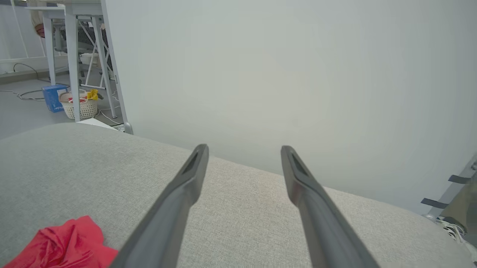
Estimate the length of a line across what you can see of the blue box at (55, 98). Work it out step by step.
Physical span ~ 22.2 cm
Opposite edges: (53, 85), (58, 111)
Apparent span = sqrt((58 - 53)**2 + (111 - 85)**2) = 26 px
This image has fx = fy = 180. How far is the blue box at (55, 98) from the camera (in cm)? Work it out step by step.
Distance from the camera = focal length * physical span / apparent span = 180 * 22.2 / 26 = 153.7 cm
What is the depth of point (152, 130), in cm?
81.9
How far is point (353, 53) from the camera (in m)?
0.430
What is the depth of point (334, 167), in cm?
56.3
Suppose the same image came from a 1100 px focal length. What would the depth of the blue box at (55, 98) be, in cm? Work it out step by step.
Distance from the camera = focal length * physical span / apparent span = 1100 * 22.2 / 26 = 939.2 cm
